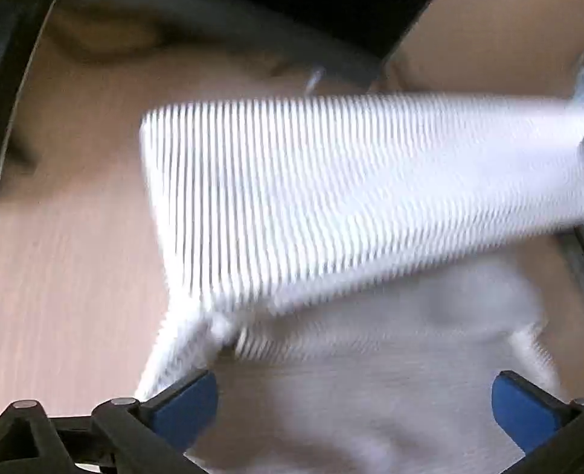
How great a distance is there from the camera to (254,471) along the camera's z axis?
0.576 ft

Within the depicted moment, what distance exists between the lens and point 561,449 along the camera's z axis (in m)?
0.06

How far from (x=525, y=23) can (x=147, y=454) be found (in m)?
0.52

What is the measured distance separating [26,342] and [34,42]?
164mm

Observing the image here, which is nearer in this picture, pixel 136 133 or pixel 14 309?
pixel 14 309

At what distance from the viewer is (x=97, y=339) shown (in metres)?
0.18

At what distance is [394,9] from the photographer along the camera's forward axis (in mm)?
208

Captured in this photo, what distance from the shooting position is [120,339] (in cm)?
18.8

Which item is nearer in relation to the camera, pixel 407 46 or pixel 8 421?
pixel 8 421

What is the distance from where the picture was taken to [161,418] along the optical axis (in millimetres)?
99

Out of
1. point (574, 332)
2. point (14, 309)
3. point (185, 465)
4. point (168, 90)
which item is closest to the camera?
point (185, 465)

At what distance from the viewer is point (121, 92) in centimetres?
27.3

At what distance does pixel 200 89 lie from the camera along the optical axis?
0.31 m

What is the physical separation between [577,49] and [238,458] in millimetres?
551

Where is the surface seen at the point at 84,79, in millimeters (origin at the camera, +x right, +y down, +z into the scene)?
(-140, -104, 263)

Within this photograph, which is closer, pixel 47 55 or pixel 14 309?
pixel 14 309

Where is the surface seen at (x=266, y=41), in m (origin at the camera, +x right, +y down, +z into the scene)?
(-0.016, -0.103, 0.221)

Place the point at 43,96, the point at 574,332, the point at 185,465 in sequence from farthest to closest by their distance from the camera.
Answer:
the point at 574,332 → the point at 43,96 → the point at 185,465

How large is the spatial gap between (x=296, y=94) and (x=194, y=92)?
3.85 inches

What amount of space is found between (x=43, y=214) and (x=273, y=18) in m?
0.15

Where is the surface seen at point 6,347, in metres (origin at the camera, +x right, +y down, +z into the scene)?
(-0.124, 0.044, 0.159)

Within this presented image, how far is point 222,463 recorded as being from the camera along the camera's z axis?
0.17 metres

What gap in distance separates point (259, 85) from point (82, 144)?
16.5cm
